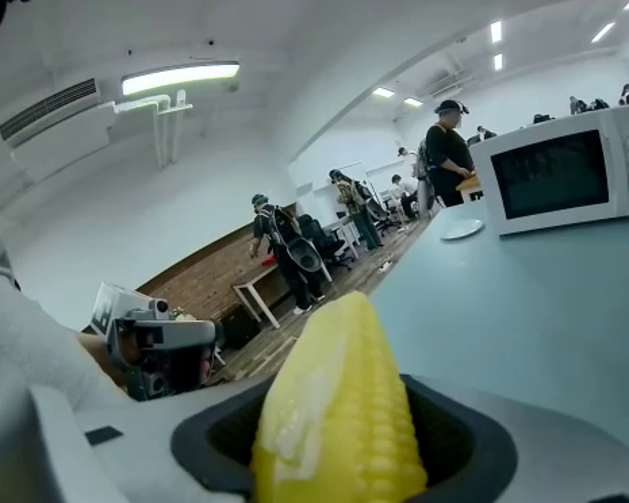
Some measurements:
Would you say the spot at (352, 135) is behind the spot at (198, 175), depth-wise, from the camera's view? Return a boolean.
true

how far the spot at (265, 326) from the spot at (279, 252)
Measure in m.
1.13 meters

Is the spot at (261, 295) located more distant from the camera compared to the spot at (265, 326)? Return a boolean.
true

In this picture, how far from the camera is the spot at (213, 215) (m)?
3.00 meters

For this image, determine the depth of the spot at (279, 252). Measure in m.
2.59 meters

I want to know how far the spot at (168, 183) is from the camera. Measure in m.
2.68 meters

The spot at (261, 295) from the spot at (352, 135), distance (m)?
4.49 meters

